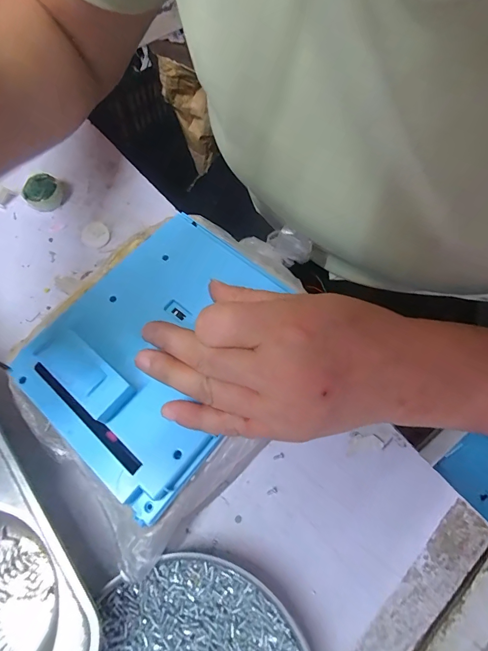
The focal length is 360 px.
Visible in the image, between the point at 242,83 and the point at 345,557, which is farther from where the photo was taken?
the point at 345,557

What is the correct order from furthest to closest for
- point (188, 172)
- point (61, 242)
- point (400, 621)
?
1. point (188, 172)
2. point (61, 242)
3. point (400, 621)

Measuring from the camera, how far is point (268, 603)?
21.7 centimetres

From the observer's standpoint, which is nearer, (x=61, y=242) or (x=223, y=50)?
(x=223, y=50)

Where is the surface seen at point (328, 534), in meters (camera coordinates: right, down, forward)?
(0.052, 0.128, 0.240)

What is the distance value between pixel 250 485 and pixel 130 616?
3.67 inches

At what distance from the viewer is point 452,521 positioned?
0.812 feet

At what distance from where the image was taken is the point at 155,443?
0.199 meters

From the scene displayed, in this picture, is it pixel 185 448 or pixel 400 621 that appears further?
pixel 400 621

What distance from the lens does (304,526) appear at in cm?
24.1

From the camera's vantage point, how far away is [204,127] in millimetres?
605

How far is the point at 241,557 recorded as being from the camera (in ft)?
0.760

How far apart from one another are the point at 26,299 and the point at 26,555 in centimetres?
17.7

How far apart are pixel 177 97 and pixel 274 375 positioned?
579mm

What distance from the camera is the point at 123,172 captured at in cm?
33.7

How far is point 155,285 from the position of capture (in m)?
0.234

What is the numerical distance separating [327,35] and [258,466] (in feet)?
0.824

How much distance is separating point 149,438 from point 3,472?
0.088 metres

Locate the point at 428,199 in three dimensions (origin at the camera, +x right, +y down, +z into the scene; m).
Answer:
(0.095, -0.066, 0.186)

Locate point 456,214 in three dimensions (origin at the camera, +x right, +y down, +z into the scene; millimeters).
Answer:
(109, -58, 187)

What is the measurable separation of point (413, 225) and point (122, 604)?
0.265 metres

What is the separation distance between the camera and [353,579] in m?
0.234

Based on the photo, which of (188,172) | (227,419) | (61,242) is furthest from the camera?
(188,172)
